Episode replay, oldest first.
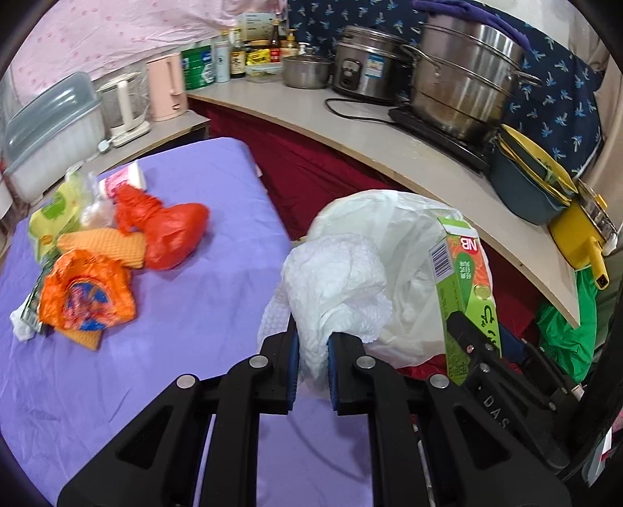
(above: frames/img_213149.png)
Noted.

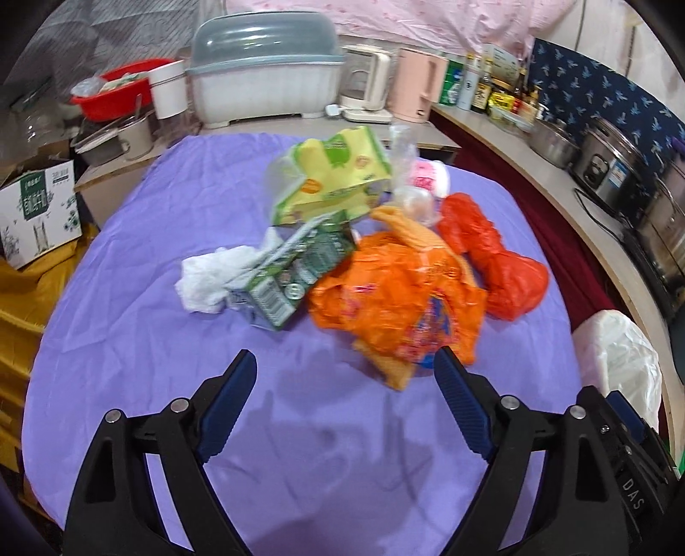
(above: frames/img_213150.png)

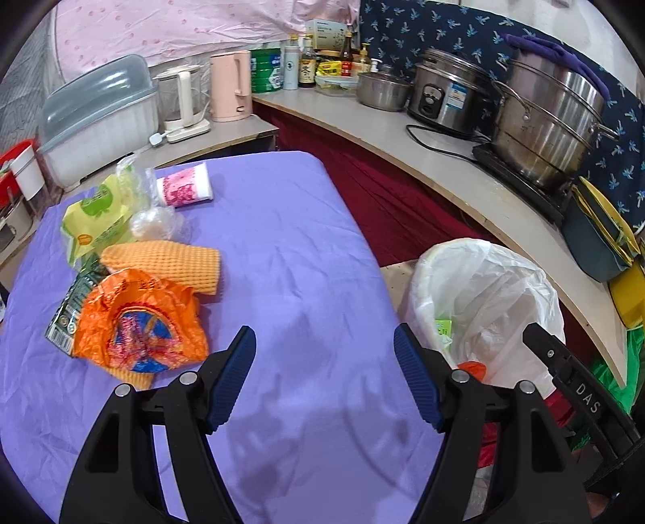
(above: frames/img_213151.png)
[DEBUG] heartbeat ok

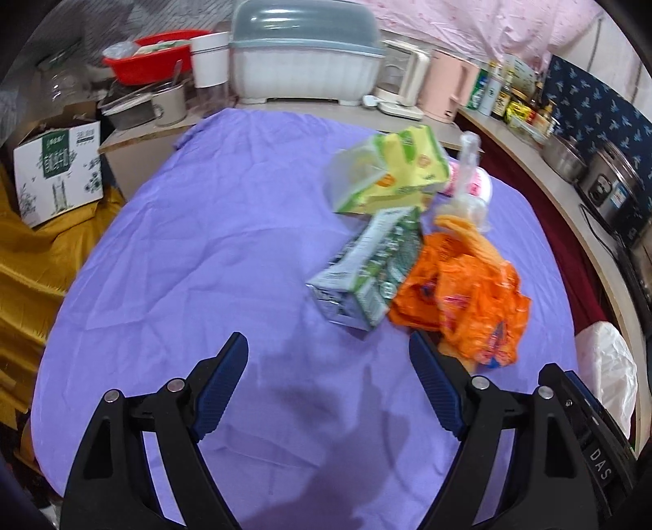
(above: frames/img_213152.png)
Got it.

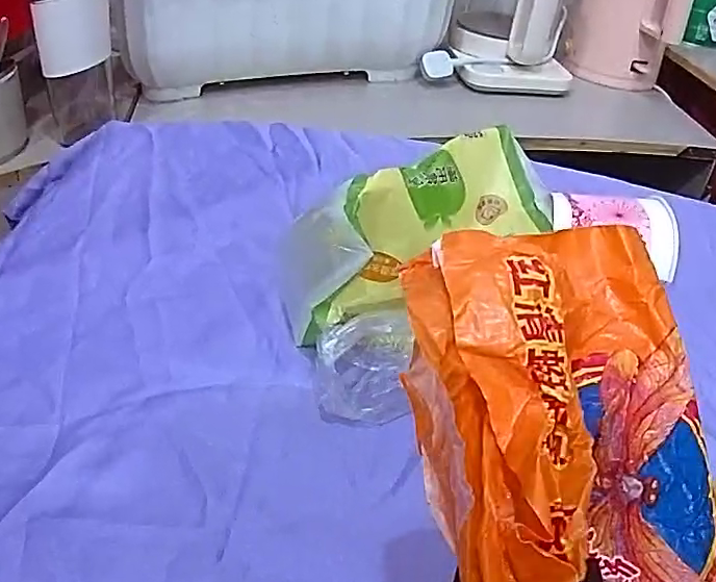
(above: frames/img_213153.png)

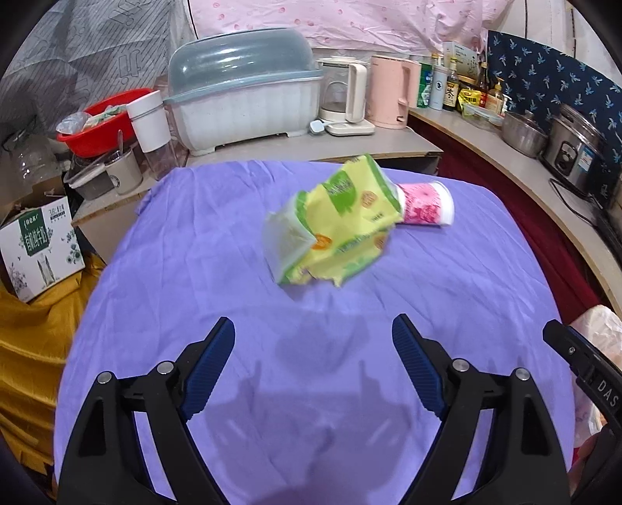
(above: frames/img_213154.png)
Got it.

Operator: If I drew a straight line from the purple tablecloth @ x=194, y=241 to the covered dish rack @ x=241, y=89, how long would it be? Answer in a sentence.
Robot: As the crow flies, the purple tablecloth @ x=194, y=241 to the covered dish rack @ x=241, y=89 is 37.8 cm.
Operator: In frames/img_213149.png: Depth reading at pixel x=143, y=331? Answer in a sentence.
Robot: The camera's distance to pixel x=143, y=331 comes out to 20.8 cm.
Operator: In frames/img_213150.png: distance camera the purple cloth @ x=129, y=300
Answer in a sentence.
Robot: The image puts the purple cloth @ x=129, y=300 at a depth of 20.4 cm.
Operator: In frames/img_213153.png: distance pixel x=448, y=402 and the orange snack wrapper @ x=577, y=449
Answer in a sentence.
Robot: The estimated distance from the orange snack wrapper @ x=577, y=449 to pixel x=448, y=402 is 2.6 cm.
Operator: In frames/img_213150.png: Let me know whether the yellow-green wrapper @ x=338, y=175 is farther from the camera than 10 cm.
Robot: yes
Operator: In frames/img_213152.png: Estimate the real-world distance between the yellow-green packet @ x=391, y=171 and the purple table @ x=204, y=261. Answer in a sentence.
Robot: The yellow-green packet @ x=391, y=171 and the purple table @ x=204, y=261 are 20.3 cm apart.
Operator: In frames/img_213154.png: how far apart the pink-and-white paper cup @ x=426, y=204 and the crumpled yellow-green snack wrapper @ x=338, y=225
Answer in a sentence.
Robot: The Euclidean distance from the pink-and-white paper cup @ x=426, y=204 to the crumpled yellow-green snack wrapper @ x=338, y=225 measures 14.3 cm.
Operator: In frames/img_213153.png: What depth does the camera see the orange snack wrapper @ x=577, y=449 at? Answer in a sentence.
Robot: The orange snack wrapper @ x=577, y=449 is at a depth of 11.2 cm.
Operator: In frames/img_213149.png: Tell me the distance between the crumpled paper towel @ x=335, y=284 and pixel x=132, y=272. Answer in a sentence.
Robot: As the crow flies, the crumpled paper towel @ x=335, y=284 to pixel x=132, y=272 is 28.0 cm.
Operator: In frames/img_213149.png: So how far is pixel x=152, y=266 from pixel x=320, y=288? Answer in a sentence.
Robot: Pixel x=152, y=266 and pixel x=320, y=288 are 21.8 cm apart.
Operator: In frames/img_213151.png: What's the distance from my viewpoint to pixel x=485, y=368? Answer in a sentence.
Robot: Measured from the camera, pixel x=485, y=368 is 32.2 cm away.
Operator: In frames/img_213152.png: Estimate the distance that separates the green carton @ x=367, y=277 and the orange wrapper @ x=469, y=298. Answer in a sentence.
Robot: The Euclidean distance from the green carton @ x=367, y=277 to the orange wrapper @ x=469, y=298 measures 7.5 cm.
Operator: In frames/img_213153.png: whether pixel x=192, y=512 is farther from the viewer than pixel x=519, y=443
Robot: yes
